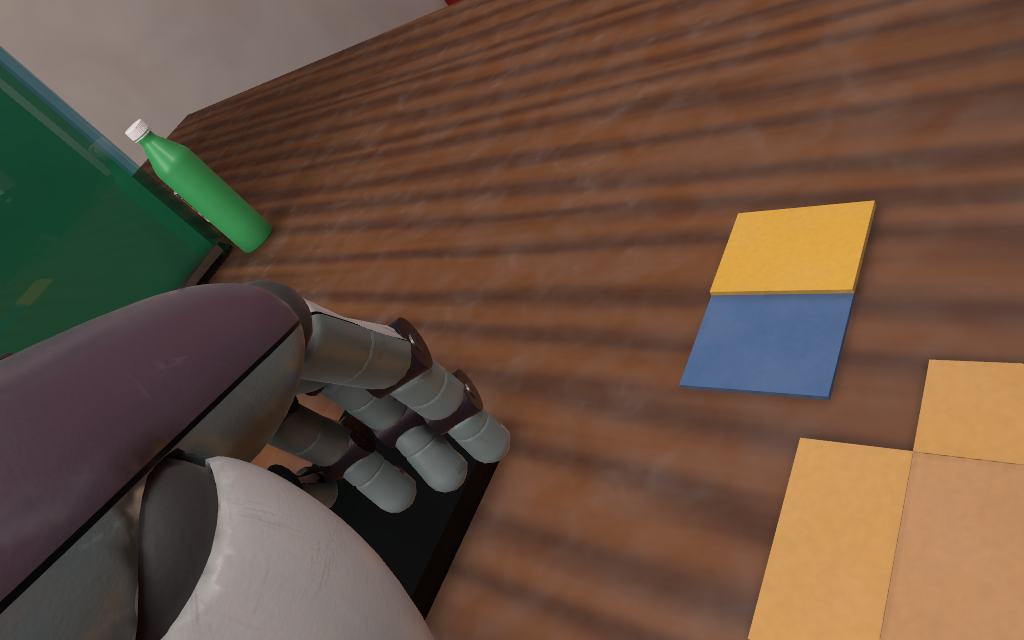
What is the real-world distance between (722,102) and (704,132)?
0.041 m

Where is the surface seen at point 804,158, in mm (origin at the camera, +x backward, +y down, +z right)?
(-573, -131, 237)

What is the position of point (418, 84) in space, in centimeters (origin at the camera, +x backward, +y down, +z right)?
(-118.5, -39.4, -15.6)

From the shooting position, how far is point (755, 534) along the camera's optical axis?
1.330 ft

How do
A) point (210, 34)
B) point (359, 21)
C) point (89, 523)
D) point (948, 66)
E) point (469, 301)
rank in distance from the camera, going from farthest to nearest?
1. point (359, 21)
2. point (210, 34)
3. point (469, 301)
4. point (948, 66)
5. point (89, 523)

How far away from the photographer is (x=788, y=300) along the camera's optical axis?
490 millimetres

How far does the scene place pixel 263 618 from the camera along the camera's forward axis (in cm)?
7.5

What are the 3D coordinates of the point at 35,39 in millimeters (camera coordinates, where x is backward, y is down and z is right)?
(-2417, -957, -1626)

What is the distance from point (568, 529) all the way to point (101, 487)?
43.4 cm

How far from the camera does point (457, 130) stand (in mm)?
982

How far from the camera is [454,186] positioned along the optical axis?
882 mm

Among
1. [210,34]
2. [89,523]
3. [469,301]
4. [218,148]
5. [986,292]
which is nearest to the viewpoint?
[89,523]

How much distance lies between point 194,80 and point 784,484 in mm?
2986

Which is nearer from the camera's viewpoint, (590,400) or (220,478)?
(220,478)

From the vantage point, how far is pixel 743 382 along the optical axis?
468 mm

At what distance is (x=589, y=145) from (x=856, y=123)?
0.279 metres

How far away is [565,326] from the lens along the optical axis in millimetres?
606

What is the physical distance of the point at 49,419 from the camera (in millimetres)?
70

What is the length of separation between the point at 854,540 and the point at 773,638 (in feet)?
0.217

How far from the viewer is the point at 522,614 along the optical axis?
1.495 feet

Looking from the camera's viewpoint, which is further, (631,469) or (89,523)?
(631,469)

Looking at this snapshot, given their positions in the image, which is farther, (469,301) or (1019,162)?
(469,301)

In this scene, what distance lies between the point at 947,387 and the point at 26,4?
296.4 centimetres
